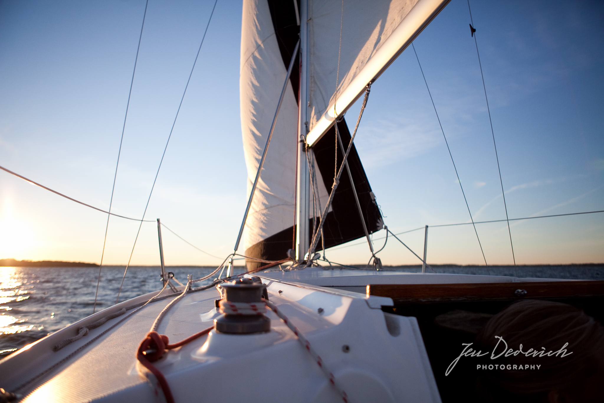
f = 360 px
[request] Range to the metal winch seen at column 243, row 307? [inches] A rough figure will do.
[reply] 29 inches
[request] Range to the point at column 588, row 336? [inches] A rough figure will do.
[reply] 28 inches
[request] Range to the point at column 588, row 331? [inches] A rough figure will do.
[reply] 28 inches
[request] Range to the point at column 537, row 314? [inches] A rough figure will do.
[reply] 31 inches
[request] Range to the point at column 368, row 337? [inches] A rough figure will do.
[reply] 28 inches
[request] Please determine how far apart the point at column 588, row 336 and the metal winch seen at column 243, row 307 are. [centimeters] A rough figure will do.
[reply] 69 centimeters
